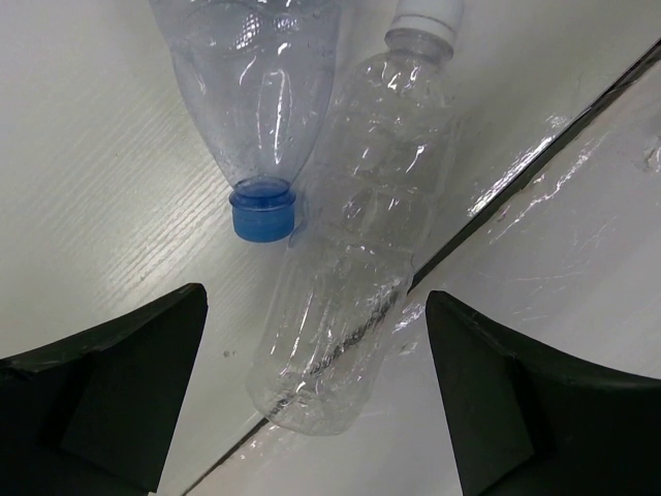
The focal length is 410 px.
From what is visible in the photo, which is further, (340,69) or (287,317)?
(287,317)

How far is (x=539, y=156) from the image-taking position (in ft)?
0.749

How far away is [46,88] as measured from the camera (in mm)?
206

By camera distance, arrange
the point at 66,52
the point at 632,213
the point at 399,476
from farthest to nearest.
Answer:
the point at 399,476, the point at 632,213, the point at 66,52

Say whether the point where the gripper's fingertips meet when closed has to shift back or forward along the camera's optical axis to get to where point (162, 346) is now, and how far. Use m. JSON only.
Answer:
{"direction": "back", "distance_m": 0.035}

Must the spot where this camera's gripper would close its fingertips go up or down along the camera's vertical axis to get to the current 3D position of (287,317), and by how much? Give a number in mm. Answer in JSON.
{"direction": "down", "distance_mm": 22}

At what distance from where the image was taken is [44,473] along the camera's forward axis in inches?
2.82

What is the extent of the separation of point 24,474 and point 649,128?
299mm

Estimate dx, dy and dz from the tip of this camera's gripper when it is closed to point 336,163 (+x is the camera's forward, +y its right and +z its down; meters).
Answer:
(0.063, 0.009, -0.063)

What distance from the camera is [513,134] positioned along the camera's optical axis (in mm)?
225

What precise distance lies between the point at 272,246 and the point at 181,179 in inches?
2.39

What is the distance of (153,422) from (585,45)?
26.8 cm

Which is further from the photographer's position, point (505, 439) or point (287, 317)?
point (287, 317)

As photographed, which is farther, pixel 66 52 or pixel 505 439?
pixel 66 52

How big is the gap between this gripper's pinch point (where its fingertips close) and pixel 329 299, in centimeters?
8.3

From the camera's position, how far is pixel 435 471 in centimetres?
26.1

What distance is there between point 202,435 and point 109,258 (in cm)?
12.0

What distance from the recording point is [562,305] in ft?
0.799

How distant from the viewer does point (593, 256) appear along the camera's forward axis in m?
0.239

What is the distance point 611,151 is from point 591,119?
22 mm

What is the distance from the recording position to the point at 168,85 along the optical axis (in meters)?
0.209

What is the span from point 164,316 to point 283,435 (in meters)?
0.166

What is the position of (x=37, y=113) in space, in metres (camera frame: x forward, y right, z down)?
(0.208, -0.152, -0.072)

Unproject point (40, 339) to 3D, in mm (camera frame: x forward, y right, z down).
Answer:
(230, -166, 50)

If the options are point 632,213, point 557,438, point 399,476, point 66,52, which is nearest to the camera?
point 557,438

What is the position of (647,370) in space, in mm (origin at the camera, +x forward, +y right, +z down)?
(257, 203, 76)

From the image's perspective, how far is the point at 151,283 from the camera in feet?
0.749
